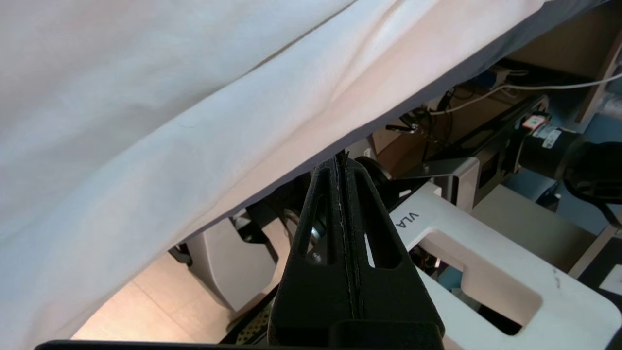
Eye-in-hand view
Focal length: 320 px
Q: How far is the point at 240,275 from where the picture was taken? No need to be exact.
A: 0.78 m
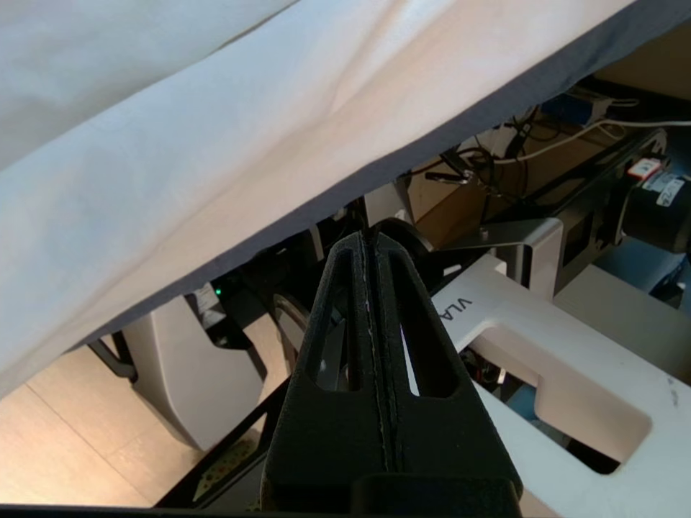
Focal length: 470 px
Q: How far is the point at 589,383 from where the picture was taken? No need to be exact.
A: 0.37 m
